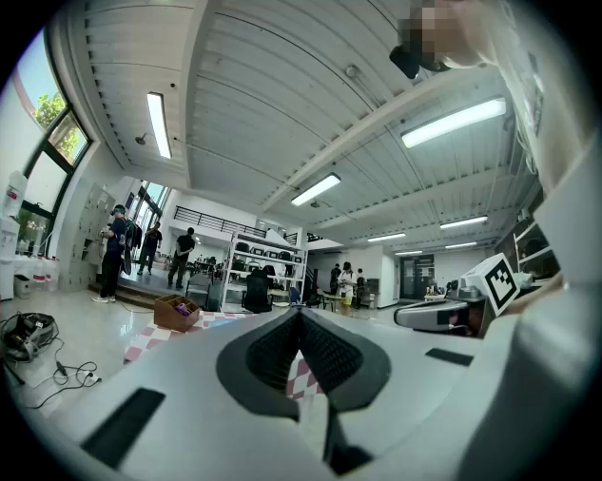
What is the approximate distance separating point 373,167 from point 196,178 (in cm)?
365.4

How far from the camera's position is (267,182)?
2822 millimetres

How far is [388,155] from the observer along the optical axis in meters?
1.758

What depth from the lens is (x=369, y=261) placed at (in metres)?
5.611

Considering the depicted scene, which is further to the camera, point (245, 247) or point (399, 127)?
point (245, 247)

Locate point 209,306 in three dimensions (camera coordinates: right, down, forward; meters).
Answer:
(-2.068, 1.516, 2.765)

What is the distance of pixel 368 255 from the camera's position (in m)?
5.704

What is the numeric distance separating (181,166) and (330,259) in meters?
6.108

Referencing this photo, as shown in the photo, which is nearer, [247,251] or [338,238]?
[247,251]

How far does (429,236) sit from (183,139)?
7.224m

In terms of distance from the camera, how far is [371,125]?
124.9 cm

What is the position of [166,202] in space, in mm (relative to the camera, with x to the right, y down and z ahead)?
(-6001, -1671, 4873)

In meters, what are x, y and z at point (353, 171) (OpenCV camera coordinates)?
(0.897, -1.178, 2.230)

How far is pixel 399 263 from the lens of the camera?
5895 millimetres

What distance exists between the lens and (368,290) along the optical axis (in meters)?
5.421

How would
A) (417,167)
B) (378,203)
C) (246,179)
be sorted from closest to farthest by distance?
1. (417,167)
2. (246,179)
3. (378,203)

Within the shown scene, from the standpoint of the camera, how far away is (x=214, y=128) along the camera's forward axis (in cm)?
154.3

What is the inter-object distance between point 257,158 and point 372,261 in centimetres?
550.7

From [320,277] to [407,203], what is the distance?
4746mm

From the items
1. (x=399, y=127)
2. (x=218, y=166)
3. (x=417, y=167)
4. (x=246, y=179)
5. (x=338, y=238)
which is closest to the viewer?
(x=399, y=127)

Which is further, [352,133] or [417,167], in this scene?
[417,167]

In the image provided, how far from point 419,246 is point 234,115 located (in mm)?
7181

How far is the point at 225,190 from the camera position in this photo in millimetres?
3182
